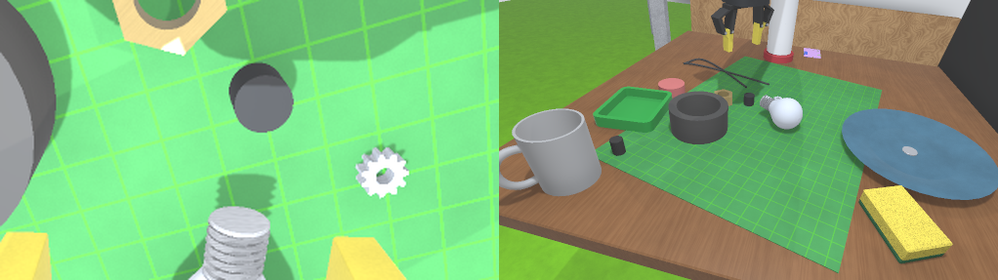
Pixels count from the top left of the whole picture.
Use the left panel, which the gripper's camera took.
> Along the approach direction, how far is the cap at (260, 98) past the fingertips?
Approx. 10.9 cm.
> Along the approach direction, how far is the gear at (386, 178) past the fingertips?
Approx. 12.4 cm.
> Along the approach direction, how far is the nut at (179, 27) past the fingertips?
Approx. 11.1 cm.
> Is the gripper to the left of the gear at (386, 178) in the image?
Yes.
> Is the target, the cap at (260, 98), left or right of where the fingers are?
Right.
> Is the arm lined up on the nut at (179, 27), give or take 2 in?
Yes.
